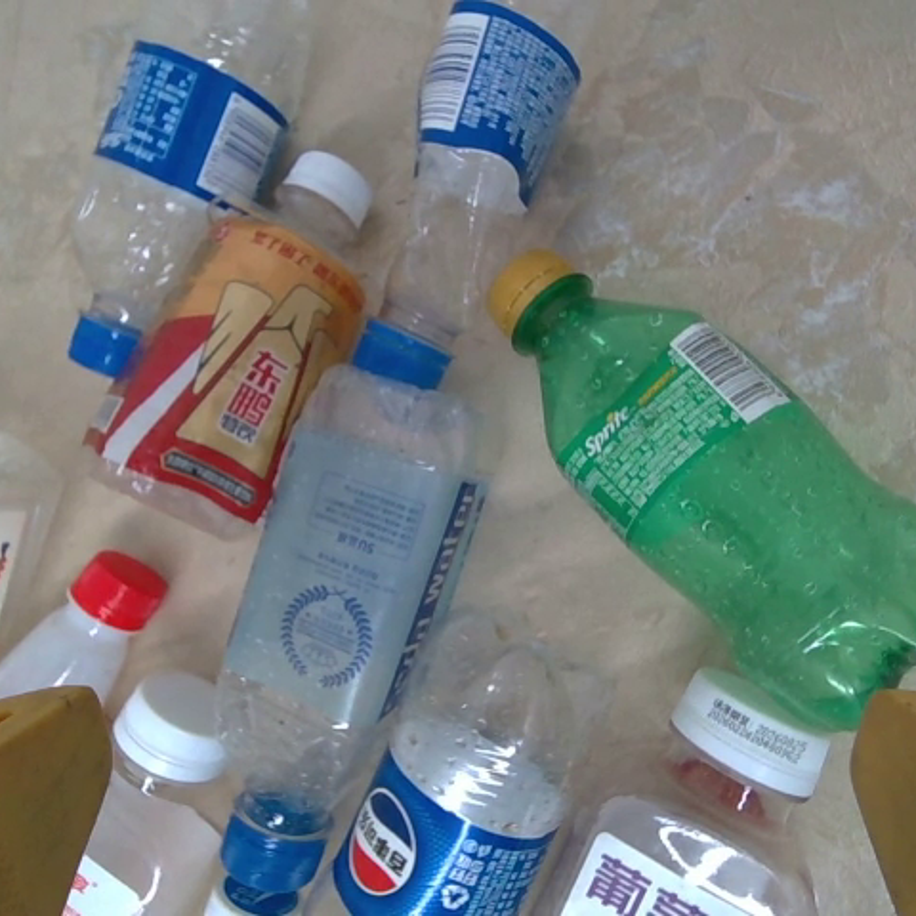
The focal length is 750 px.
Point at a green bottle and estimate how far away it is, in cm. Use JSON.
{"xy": [747, 516], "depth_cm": 18.3}
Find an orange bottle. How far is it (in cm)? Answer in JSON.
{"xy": [241, 363], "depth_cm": 23.0}
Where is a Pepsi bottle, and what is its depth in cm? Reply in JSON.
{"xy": [441, 811], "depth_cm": 19.8}
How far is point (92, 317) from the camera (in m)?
0.270
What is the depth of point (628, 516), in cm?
20.0
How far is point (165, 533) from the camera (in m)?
0.298
